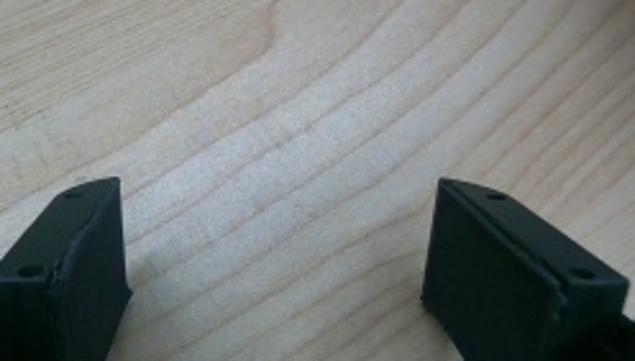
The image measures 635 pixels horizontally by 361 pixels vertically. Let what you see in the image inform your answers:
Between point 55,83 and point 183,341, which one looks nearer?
point 183,341

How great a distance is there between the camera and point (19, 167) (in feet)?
0.369

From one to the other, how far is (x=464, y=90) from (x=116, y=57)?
0.084m

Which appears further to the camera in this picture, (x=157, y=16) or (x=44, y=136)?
(x=157, y=16)

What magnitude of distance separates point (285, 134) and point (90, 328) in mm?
65

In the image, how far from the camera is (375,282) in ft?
0.361

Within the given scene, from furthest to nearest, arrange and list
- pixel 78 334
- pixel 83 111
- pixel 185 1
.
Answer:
1. pixel 185 1
2. pixel 83 111
3. pixel 78 334

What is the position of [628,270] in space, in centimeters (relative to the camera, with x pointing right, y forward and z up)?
(6.1, 11.9, -1.8)

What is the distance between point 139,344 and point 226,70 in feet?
0.223

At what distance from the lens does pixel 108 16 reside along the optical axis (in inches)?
5.44

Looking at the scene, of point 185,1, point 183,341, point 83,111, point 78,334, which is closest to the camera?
point 78,334

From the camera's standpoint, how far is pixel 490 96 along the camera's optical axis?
0.139 meters

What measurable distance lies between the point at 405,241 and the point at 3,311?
7.7 centimetres

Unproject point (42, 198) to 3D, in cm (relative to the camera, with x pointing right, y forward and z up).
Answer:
(-5.8, 10.9, -0.4)

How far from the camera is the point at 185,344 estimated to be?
0.098m

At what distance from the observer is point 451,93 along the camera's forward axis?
138mm

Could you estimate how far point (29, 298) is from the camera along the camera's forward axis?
62 mm

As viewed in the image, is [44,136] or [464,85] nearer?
[44,136]

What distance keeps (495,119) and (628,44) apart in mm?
45

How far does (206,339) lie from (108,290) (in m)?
0.024

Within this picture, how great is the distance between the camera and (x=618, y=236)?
12.3 centimetres

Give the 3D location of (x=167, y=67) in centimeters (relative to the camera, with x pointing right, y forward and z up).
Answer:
(-3.6, 13.2, 2.7)

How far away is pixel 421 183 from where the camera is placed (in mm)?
124
